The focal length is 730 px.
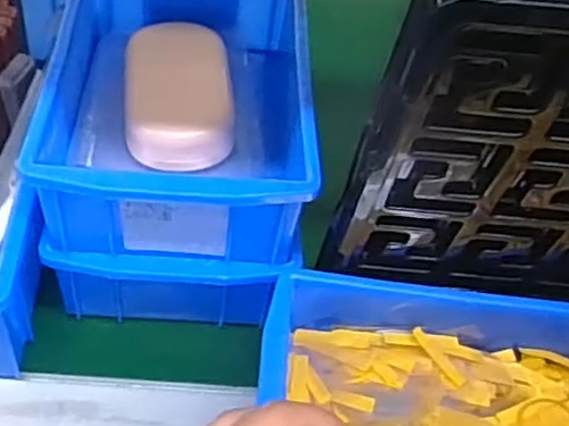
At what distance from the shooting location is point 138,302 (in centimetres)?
39.6

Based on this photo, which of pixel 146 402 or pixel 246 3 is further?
pixel 246 3

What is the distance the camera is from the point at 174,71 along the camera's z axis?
0.41m

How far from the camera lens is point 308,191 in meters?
0.33

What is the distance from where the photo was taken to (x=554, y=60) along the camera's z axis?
0.837 ft

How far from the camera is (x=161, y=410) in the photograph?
368 millimetres

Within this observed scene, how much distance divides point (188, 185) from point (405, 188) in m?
0.09

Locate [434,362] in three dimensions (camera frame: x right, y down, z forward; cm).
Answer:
(7.4, 7.6, 36.9)

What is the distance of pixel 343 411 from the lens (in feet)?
1.14

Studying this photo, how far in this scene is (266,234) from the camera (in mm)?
350

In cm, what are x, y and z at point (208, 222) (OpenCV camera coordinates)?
(-3.6, 0.5, 34.5)

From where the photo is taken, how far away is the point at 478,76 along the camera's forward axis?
261 mm

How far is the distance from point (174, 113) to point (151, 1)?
10.5cm

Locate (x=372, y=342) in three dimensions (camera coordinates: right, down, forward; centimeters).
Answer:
(4.4, 6.7, 37.5)

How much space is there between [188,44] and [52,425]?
220 mm

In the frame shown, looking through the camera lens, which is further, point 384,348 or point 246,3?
point 246,3

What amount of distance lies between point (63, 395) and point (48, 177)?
124 millimetres

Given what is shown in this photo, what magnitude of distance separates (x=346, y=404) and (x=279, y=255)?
0.08 metres

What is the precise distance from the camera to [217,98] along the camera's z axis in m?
0.40

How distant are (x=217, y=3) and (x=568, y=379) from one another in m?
0.29

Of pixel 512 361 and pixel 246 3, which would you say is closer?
pixel 512 361
